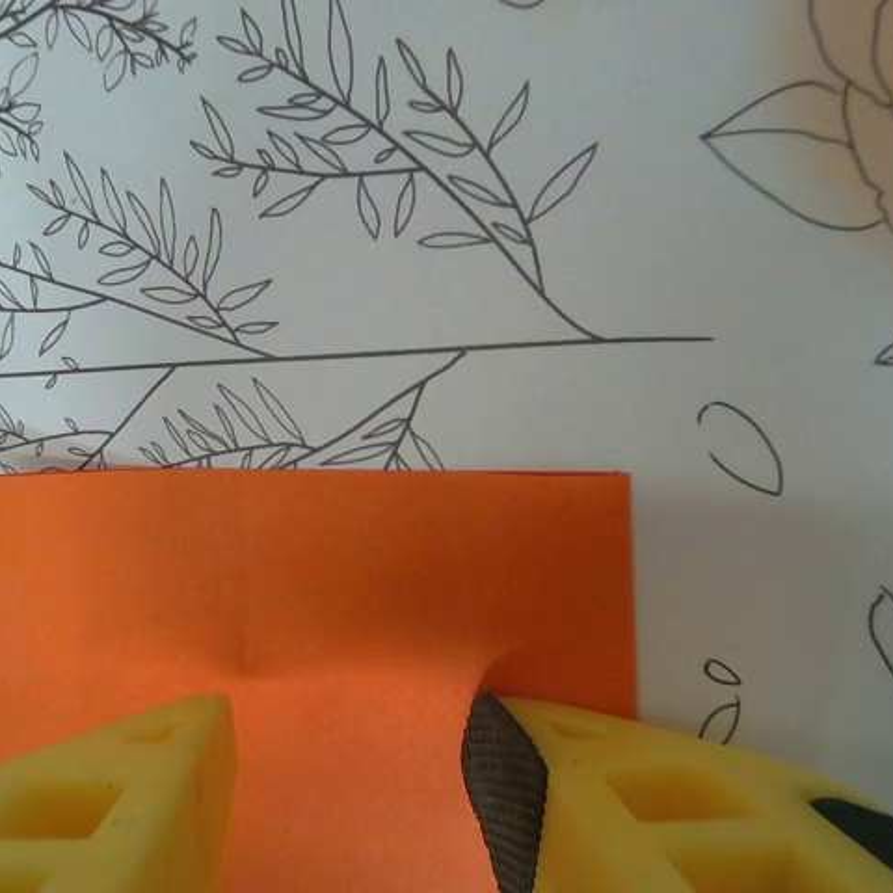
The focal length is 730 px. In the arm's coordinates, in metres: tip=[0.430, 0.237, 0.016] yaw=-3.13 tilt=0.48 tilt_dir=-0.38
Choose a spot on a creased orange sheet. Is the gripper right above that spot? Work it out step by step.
Creased orange sheet: pixel (346, 603)
Where the gripper would land: (372, 716)
Gap right in the picture ≈ -0.004 m
Gap up in the picture ≈ 0.016 m
Picture right, in the arm's axes = (cos(yaw), sin(yaw)) = (cos(-3.13), sin(-3.13)) = (-1.000, -0.012)
Picture up, in the arm's axes = (-sin(yaw), cos(yaw)) = (0.012, -1.000)
Move = gap right × picture right + gap up × picture up = -0.004 × (-1.000, -0.012) + 0.016 × (0.012, -1.000) = (0.004, -0.016) m
New position = tip + move = (0.430, 0.237) + (0.004, -0.016) = (0.434, 0.221) m
Distance to move = √(0.004² + (-0.016)²) = 0.016 m
Lined up (within 0.02 m)? 0.016 < 0.02, so yes
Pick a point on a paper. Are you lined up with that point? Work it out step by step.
Paper: pixel (719, 168)
Where the gripper would land: (372, 716)
Gap right in the picture ≈ 0.034 m
Gap up in the picture ≈ 0.066 m
Picture right, in the arm's axes = (cos(yaw), sin(yaw)) = (cos(-3.13), sin(-3.13)) = (-1.000, -0.012)
Picture up, in the arm's axes = (-sin(yaw), cos(yaw)) = (0.012, -1.000)
Move = gap right × picture right + gap up × picture up = 0.034 × (-1.000, -0.012) + 0.066 × (0.012, -1.000) = (-0.033, -0.066) m
New position = tip + move = (0.430, 0.237) + (-0.033, -0.066) = (0.397, 0.171) m
Distance to move = √((-0.033)² + (-0.066)²) = 0.074 m
Lined up (within 0.02 m)? 0.074 ≥ 0.02, so no
